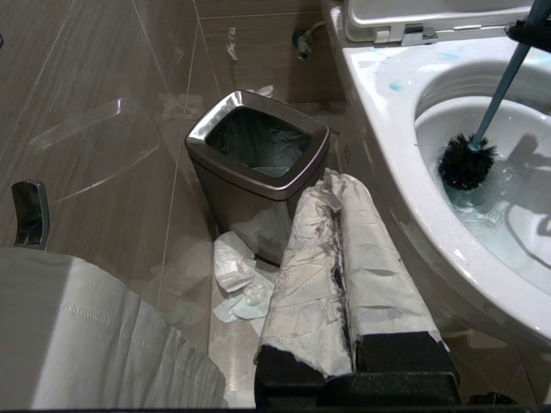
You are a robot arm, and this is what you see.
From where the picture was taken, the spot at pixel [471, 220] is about 24.0 in away.
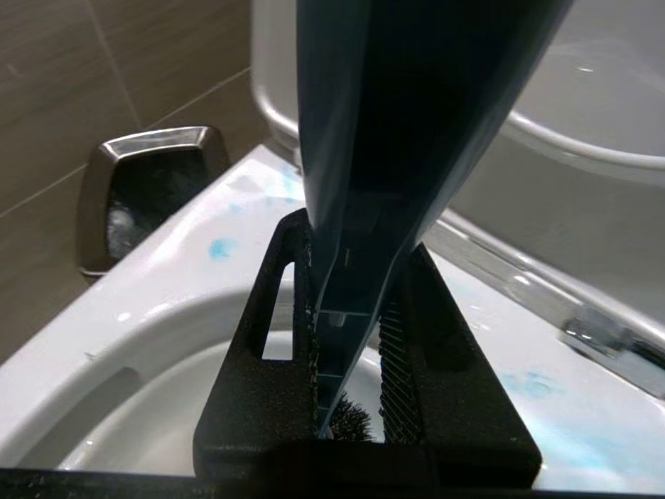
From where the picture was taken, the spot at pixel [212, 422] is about 2.9 in away.
